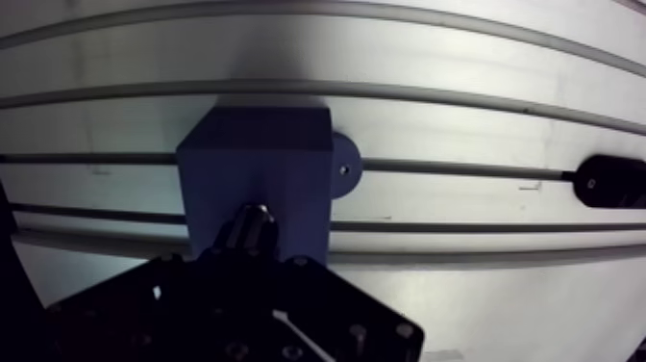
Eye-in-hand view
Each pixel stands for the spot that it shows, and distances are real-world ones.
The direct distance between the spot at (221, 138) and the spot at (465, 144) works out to 16 centimetres.
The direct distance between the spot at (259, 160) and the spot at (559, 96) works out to 21 centimetres.
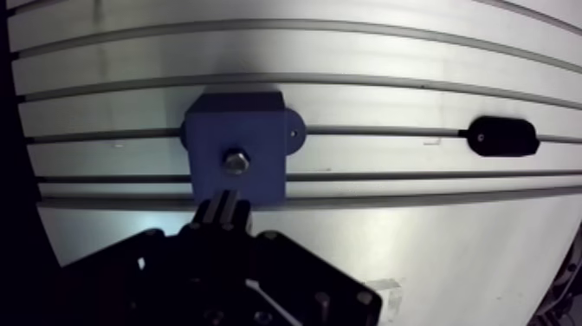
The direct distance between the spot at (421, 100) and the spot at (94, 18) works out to 33 centimetres.
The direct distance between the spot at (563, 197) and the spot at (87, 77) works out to 62 centimetres.
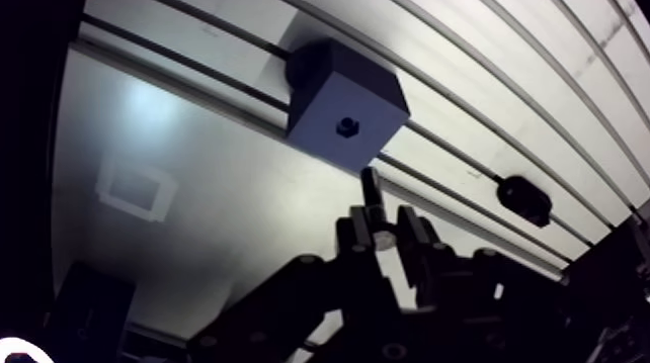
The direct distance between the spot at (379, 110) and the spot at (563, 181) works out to 33 centimetres.
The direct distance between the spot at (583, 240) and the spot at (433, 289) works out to 60 centimetres.
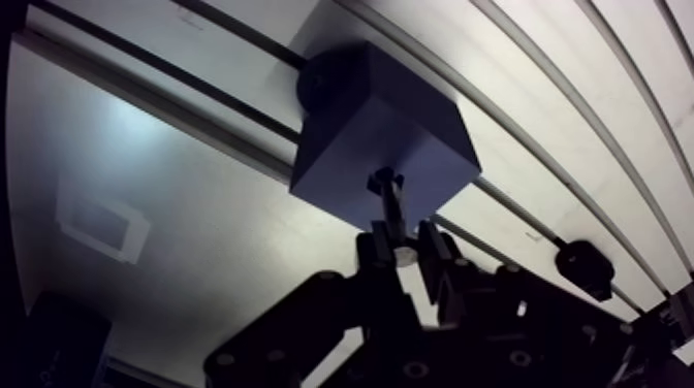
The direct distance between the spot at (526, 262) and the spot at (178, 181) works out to 33 centimetres.
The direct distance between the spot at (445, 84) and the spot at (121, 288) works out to 40 centimetres.
